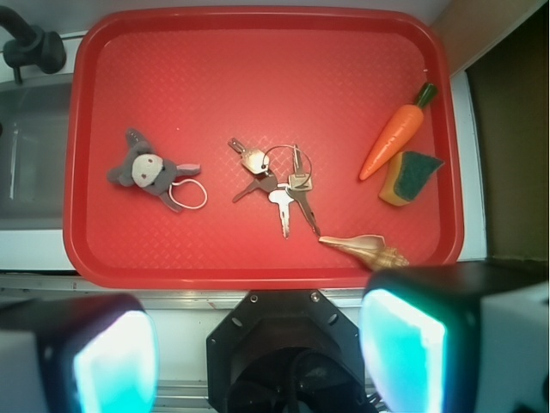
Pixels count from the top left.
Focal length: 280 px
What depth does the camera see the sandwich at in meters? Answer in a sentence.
I don't see a sandwich.
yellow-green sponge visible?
Yes
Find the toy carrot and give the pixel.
(393, 138)
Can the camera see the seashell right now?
Yes
